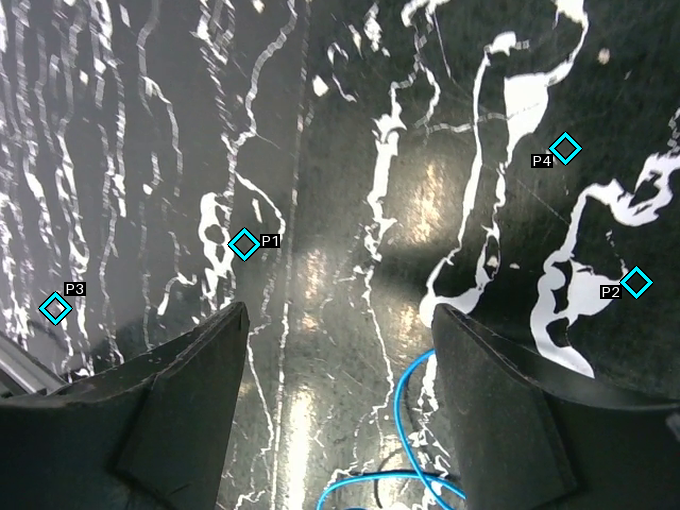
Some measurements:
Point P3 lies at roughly 14.0 inches from the camera.
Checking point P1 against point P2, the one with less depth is point P2.
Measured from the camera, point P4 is 4.9 inches away.
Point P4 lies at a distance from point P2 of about 1.8 inches.
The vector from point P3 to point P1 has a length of 9.9 inches.
